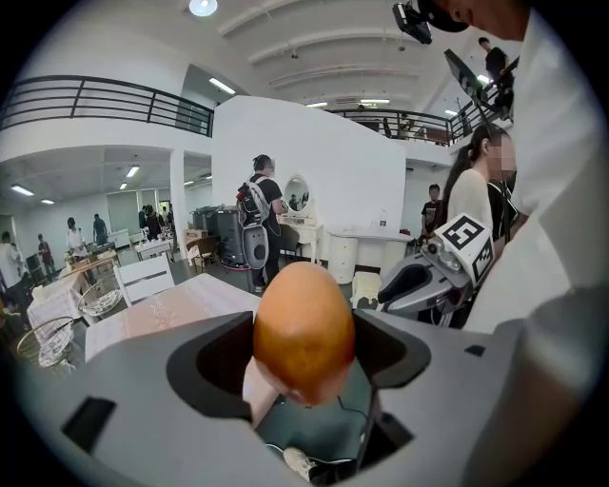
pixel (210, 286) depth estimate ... 60.3 cm.
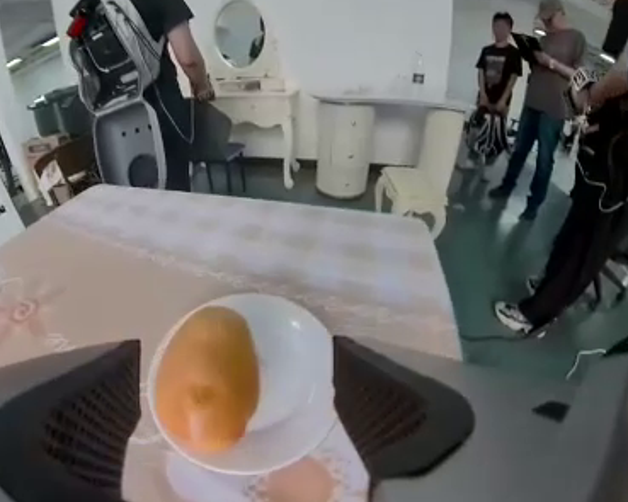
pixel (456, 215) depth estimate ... 188.4 cm.
